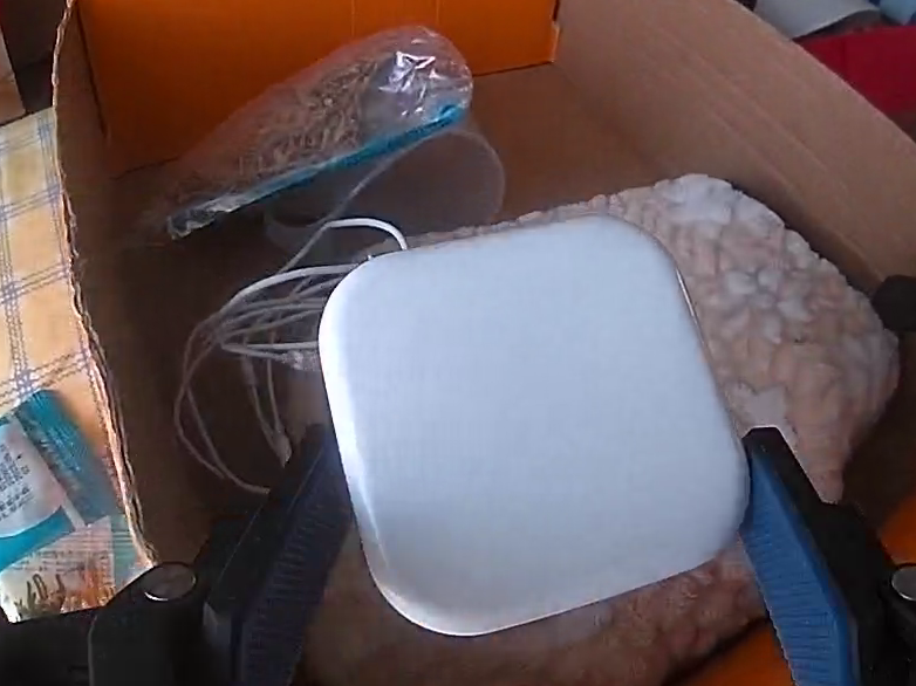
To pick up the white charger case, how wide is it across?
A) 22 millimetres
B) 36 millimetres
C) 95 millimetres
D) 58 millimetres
D)
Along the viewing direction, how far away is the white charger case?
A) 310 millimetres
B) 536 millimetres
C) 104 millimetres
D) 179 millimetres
C)
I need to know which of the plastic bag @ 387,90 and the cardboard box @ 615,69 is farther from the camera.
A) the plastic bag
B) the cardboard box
B)
